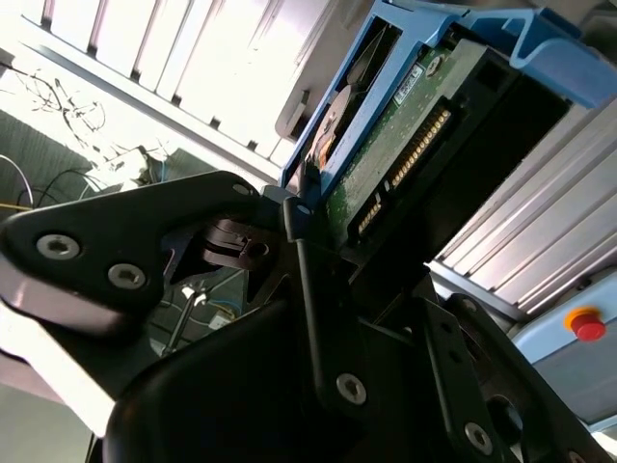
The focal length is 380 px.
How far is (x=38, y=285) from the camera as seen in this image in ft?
0.21

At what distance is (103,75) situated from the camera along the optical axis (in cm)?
33.8

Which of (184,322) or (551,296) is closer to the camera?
(551,296)

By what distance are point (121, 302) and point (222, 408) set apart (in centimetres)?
2.5

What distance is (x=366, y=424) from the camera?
0.06 meters

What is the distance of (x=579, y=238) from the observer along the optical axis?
1.313 ft

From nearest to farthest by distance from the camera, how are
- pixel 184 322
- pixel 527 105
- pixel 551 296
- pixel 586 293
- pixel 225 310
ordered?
pixel 527 105, pixel 586 293, pixel 551 296, pixel 184 322, pixel 225 310

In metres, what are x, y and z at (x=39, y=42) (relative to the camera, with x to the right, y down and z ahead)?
(-0.232, -0.162, 0.327)

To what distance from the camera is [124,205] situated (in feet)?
0.28

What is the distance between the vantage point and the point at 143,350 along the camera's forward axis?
7.1 centimetres

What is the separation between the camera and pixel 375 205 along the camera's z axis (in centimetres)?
11.1

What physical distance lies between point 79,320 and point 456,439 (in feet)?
0.23

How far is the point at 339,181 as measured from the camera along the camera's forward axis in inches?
5.70

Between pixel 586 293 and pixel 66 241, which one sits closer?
pixel 66 241

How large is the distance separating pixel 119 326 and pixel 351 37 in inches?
11.73

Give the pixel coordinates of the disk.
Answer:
(386, 145)

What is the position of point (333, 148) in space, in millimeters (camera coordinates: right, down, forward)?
(11, -36, 171)

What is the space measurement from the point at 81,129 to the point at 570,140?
1357 mm
